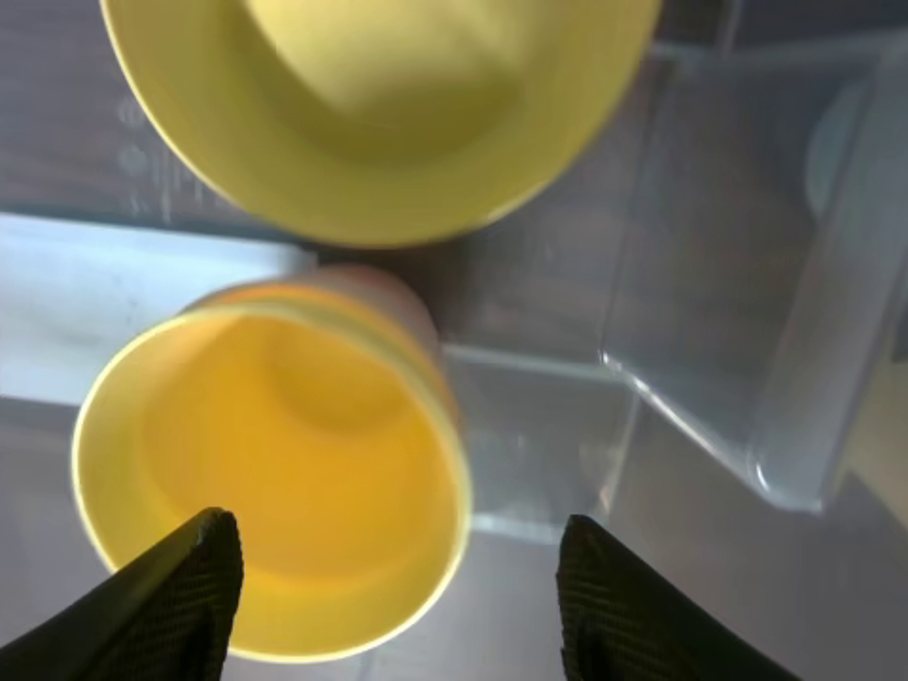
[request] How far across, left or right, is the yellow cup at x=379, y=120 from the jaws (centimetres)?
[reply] 0.4 left
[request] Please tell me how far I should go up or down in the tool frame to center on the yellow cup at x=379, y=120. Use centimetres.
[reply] 5.6 up
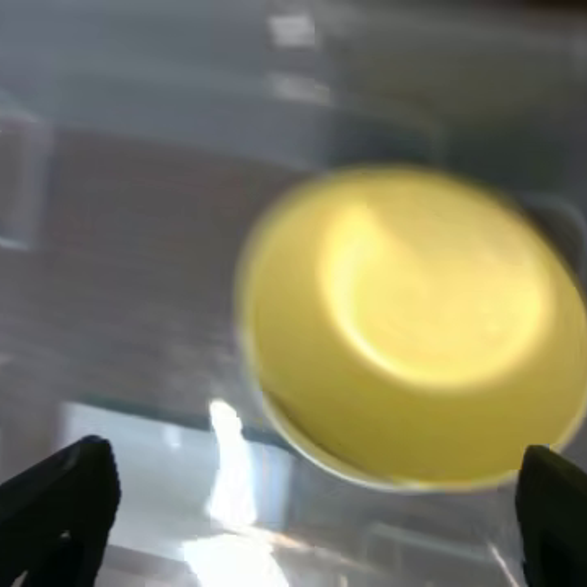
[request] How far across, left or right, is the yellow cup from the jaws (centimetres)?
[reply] 3.7 right
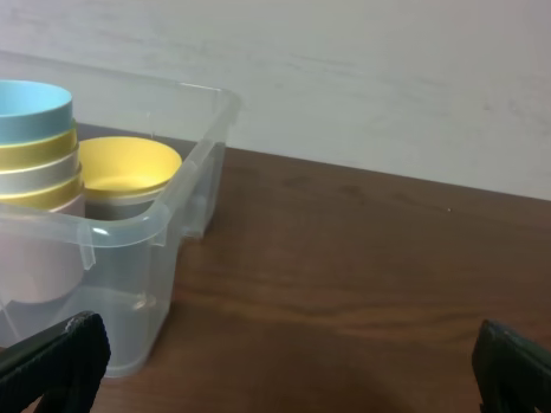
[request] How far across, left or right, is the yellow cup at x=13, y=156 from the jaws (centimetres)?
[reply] 15.4 left
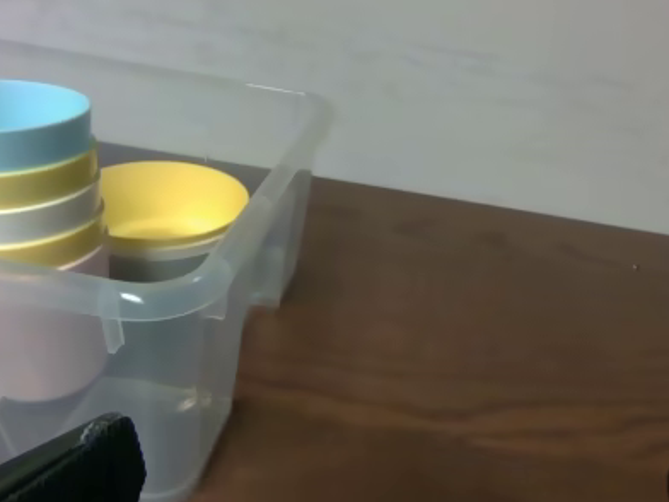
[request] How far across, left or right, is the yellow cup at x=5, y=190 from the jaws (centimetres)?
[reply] 15.4 left
